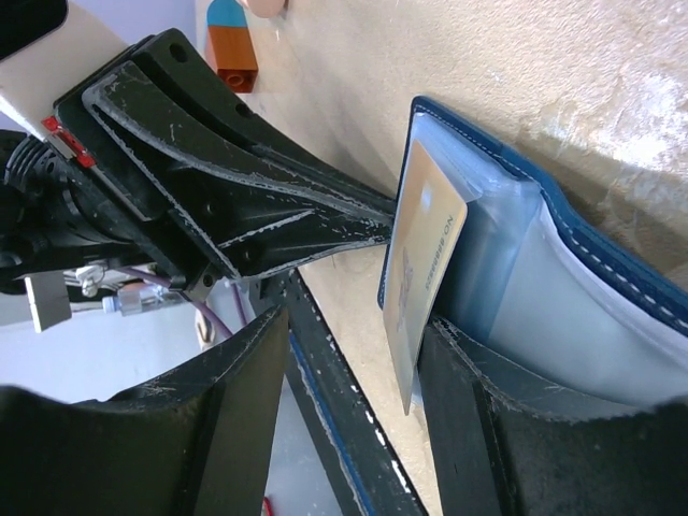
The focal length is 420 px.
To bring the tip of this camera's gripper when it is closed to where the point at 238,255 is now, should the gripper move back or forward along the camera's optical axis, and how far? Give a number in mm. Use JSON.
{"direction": "forward", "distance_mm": 45}

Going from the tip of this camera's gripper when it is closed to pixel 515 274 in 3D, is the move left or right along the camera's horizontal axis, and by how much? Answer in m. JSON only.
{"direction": "right", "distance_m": 0.046}

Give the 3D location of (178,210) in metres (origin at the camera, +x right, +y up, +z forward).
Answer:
(-0.071, 0.022, 0.172)

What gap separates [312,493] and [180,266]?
0.28 meters

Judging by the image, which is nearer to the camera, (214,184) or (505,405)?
(505,405)

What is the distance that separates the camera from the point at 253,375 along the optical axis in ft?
0.33

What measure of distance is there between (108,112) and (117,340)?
9.283 ft

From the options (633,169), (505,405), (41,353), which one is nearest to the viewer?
(505,405)

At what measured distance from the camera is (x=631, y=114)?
0.10 m

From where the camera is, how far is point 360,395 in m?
0.26

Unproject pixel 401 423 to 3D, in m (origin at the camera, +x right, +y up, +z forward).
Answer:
(0.026, -0.083, 0.222)

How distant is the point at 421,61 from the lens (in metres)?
0.16

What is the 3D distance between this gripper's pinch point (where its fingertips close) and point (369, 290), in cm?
7.9

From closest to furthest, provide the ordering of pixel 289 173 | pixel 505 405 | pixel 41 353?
pixel 505 405 → pixel 289 173 → pixel 41 353

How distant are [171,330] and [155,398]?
2.94m

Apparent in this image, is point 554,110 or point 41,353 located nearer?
point 554,110

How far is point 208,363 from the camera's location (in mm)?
91

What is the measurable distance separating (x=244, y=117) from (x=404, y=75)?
2.65 inches

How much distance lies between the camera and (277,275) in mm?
363

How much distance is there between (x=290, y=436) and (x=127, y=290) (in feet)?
1.99

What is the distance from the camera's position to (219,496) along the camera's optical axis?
3.03 inches

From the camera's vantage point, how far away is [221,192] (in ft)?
0.59

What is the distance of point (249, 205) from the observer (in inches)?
7.12

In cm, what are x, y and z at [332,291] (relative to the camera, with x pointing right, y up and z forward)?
(-1.3, -1.8, 27.3)

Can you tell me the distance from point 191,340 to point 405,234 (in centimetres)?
284.8

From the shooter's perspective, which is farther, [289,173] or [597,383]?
[289,173]

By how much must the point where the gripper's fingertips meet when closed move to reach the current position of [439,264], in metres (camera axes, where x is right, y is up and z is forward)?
(0.026, 0.018, -0.029)
